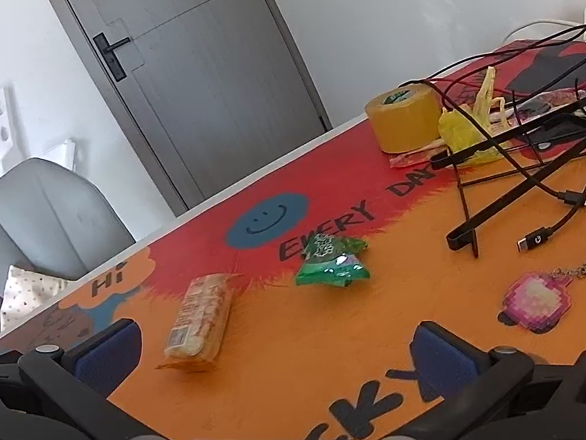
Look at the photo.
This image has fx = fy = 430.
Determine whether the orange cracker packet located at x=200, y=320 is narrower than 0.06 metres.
Yes

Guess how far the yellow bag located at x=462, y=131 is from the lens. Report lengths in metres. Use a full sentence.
Looking through the camera, the yellow bag located at x=462, y=131 is about 0.349 metres away.

